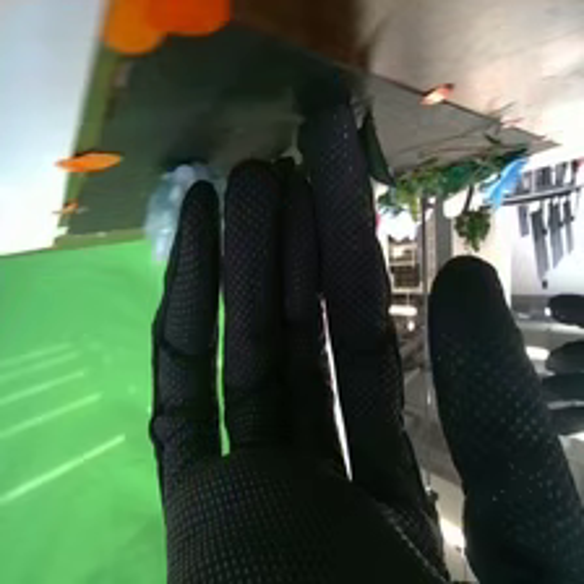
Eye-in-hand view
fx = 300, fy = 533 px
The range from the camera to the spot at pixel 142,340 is 120 cm.
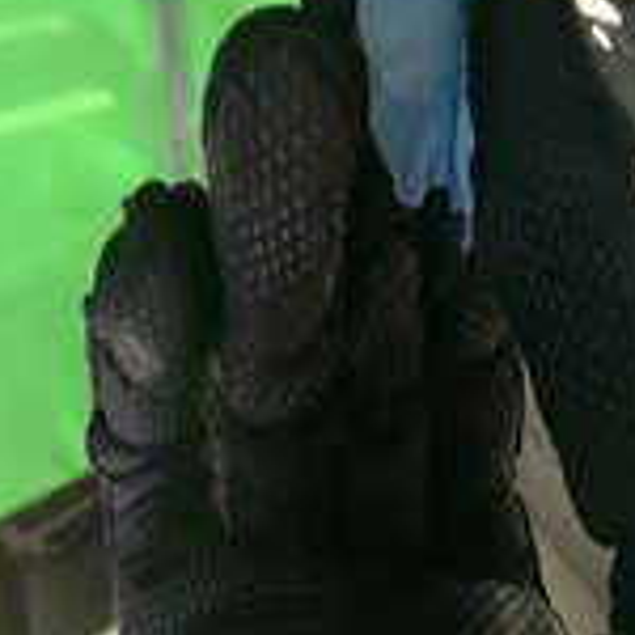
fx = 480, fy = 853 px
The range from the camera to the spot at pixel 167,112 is 119 cm.
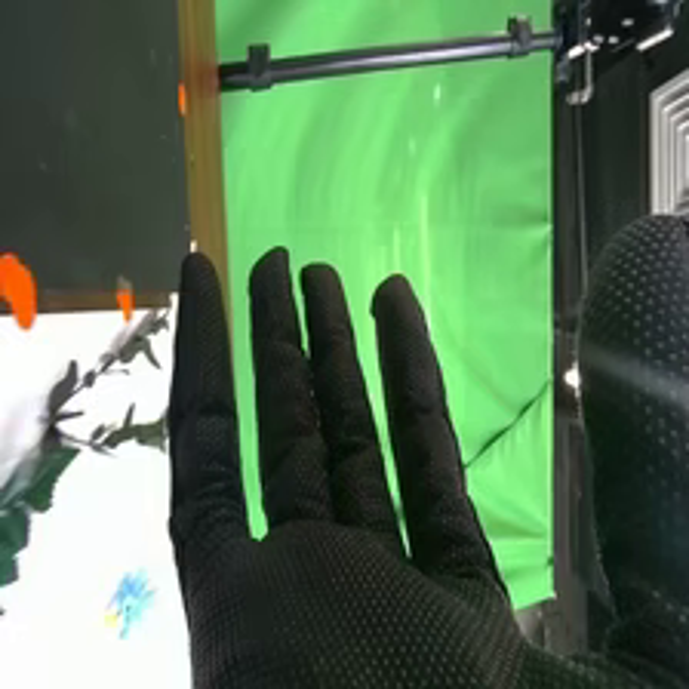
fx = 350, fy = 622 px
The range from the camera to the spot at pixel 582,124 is 231 cm.
